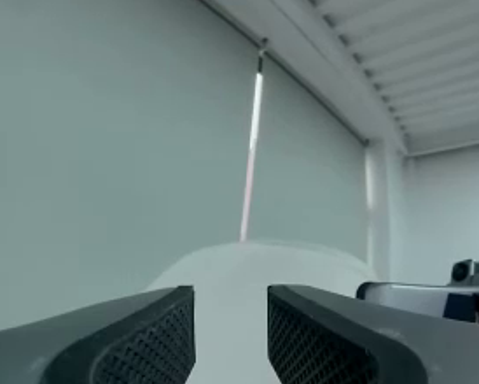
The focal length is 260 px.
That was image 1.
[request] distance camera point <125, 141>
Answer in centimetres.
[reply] 86.6 cm or so.
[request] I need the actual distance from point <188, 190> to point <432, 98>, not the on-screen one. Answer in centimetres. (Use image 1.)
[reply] Straight line: 260.7 cm.
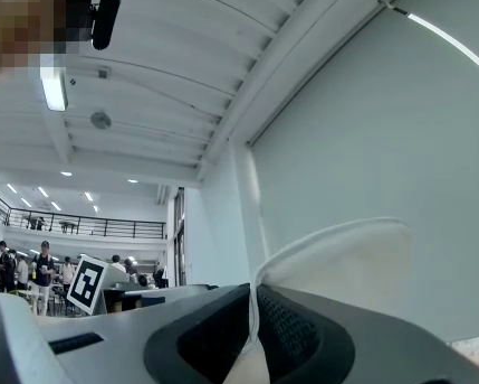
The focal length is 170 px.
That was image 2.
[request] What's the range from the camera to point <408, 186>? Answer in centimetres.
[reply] Around 52.1 cm.
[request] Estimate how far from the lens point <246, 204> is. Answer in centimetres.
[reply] That's 142.0 cm.
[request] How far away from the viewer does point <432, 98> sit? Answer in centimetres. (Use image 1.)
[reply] Roughly 223.6 cm.
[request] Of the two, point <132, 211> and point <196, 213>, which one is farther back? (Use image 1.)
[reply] Point <196, 213> is more distant.
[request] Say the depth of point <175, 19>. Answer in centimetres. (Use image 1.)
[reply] I'd estimate 105.5 cm.
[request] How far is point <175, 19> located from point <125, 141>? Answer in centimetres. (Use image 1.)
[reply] Around 65.8 cm, point to point.
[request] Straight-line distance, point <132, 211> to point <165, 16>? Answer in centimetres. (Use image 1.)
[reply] Close to 87.1 cm.
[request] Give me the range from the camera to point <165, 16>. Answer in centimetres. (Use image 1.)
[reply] 101.2 cm from the camera.
